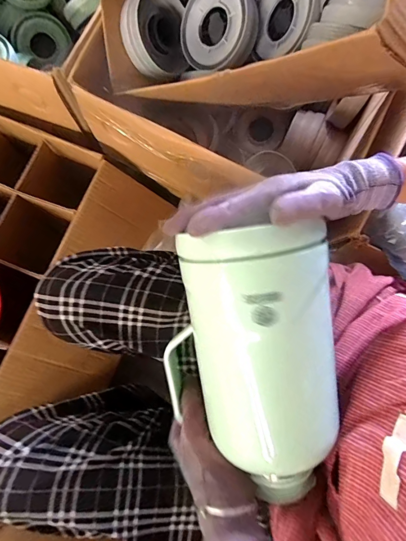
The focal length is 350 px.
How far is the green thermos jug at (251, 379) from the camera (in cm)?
34.3
